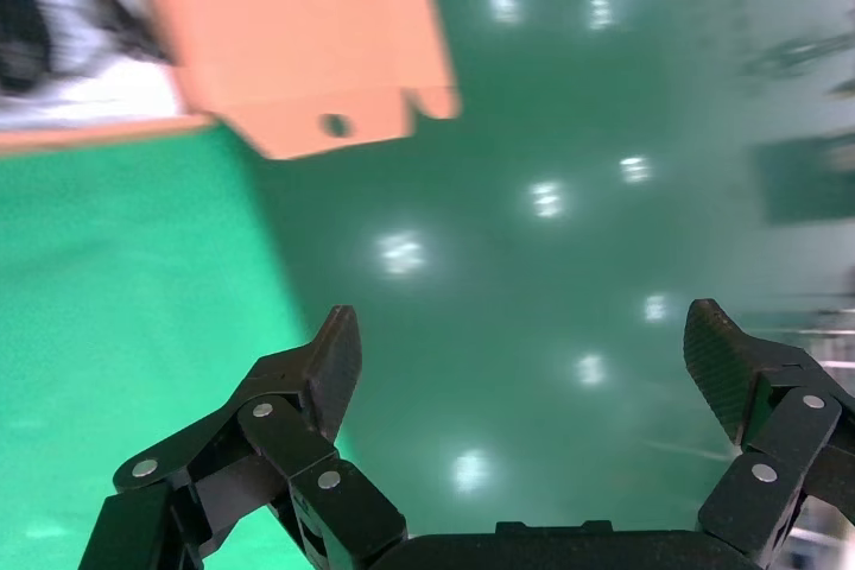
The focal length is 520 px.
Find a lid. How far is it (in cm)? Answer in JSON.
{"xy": [304, 71], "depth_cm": 43.3}
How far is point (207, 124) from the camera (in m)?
0.389
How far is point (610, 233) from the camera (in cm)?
63.8
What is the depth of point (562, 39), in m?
0.628
